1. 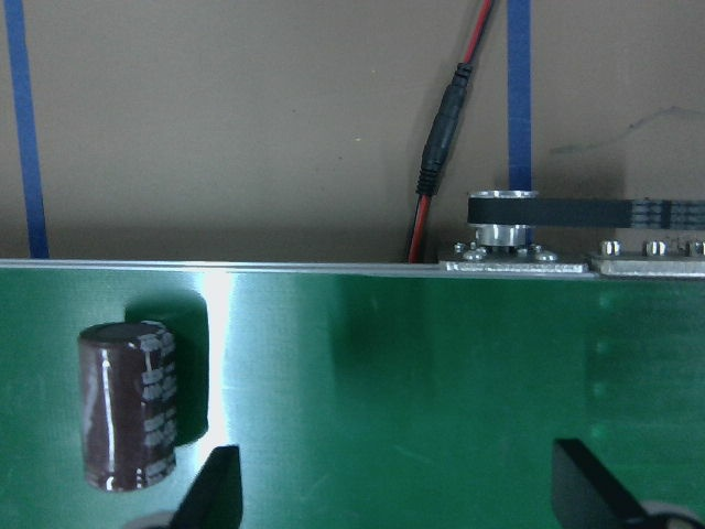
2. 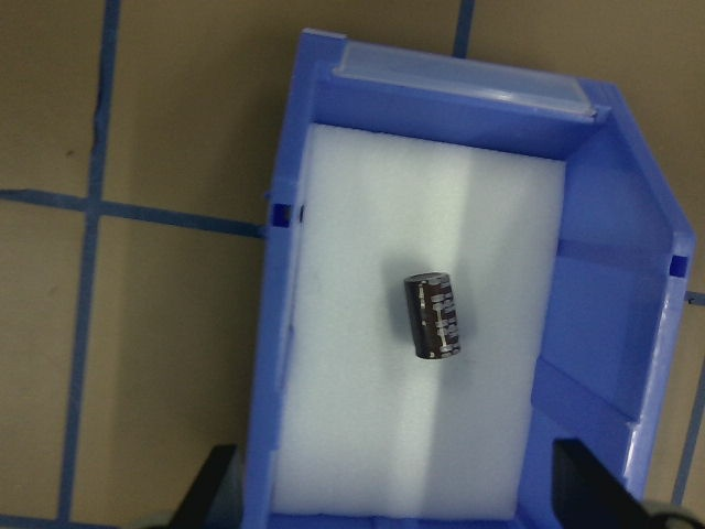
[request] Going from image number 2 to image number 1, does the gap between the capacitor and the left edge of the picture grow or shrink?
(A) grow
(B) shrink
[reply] B
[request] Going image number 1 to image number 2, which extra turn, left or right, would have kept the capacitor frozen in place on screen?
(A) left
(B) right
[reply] B
